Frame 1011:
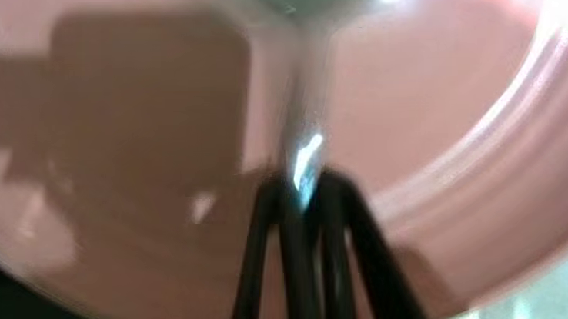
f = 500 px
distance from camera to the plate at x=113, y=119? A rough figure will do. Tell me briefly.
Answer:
About 5 inches from the camera.
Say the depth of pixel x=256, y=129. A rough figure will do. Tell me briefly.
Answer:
The depth is 5 inches.
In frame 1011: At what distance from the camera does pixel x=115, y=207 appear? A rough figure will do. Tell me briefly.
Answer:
That's 5 inches.
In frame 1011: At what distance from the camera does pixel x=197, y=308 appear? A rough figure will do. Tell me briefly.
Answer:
The camera is 5 inches from pixel x=197, y=308.
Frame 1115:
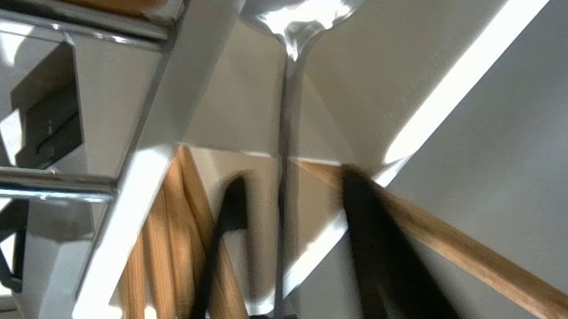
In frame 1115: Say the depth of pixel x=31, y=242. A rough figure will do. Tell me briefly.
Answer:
24 inches, roughly.
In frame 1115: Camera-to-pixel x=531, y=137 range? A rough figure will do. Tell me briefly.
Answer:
21 inches.
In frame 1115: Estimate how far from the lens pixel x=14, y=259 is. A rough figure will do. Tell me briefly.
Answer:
It's about 25 inches away.
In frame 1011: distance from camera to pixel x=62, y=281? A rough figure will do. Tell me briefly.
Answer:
Pixel x=62, y=281 sits about 4 inches away.
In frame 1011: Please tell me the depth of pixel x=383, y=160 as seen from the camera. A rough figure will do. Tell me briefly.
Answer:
Maybe 5 inches.
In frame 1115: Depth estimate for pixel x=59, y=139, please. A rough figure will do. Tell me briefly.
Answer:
Maybe 22 inches.
